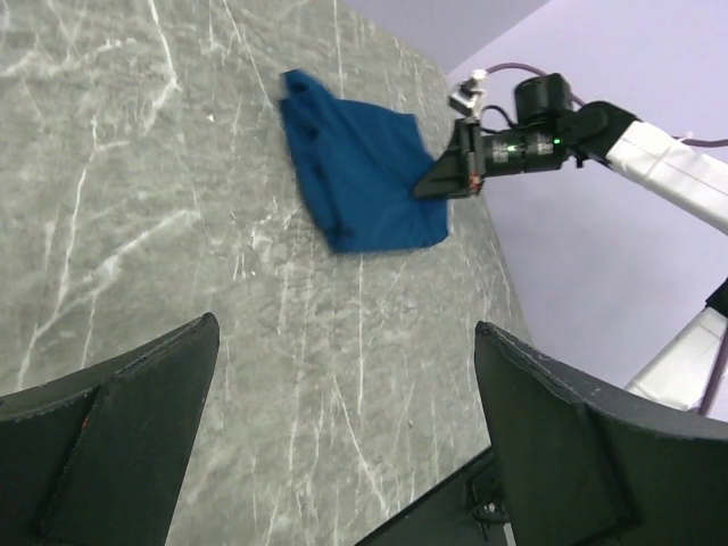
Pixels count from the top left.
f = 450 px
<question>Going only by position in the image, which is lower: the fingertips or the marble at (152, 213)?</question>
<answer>The fingertips.</answer>
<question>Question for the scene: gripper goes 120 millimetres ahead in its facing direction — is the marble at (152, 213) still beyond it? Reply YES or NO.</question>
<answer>YES.</answer>
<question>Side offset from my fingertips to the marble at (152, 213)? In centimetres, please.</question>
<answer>Left 16.2 centimetres.</answer>
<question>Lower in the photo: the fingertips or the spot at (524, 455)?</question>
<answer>The spot at (524, 455).</answer>
